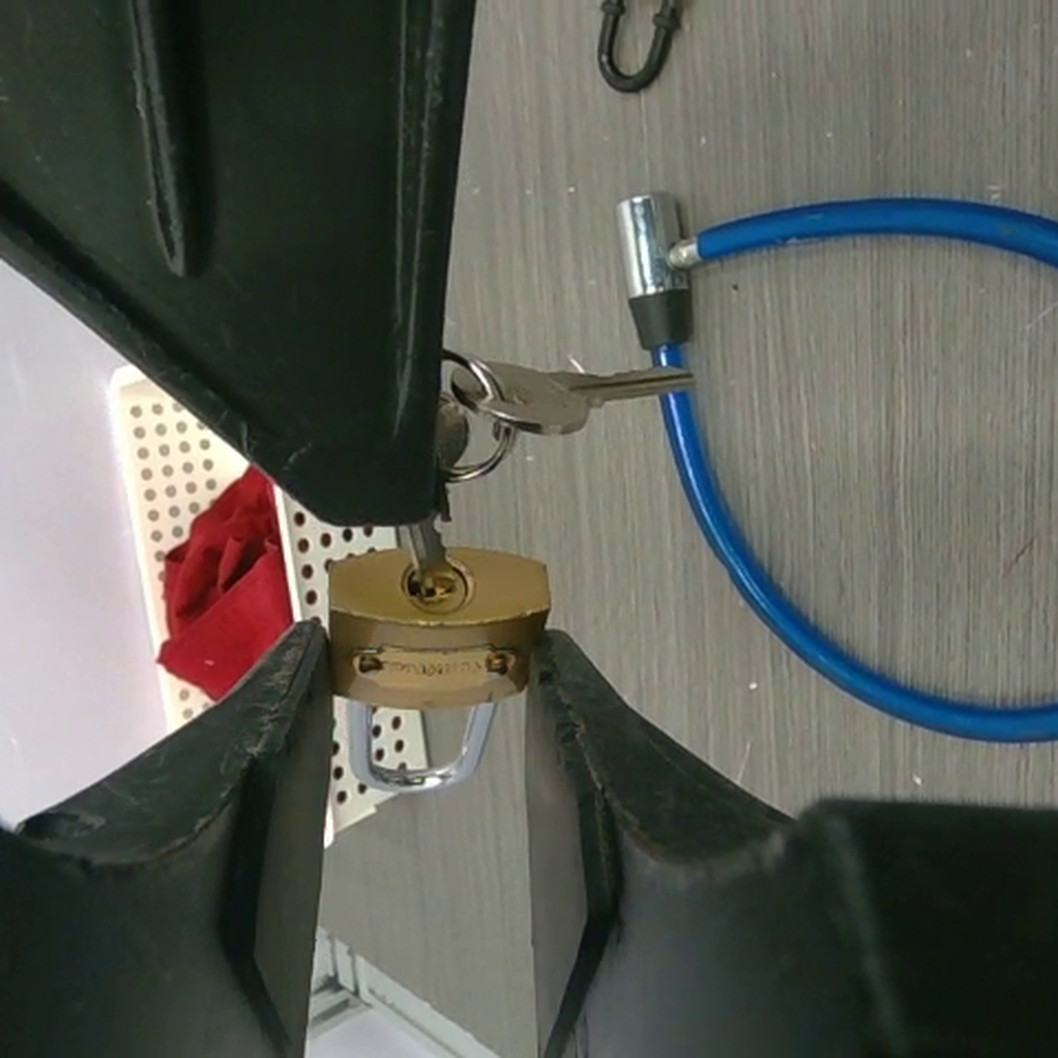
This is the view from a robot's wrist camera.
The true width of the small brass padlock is 1.1 inches.
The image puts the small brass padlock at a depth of 5.0 inches.
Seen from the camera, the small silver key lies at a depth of 4.3 inches.
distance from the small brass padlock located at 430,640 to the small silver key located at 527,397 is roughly 1.4 inches
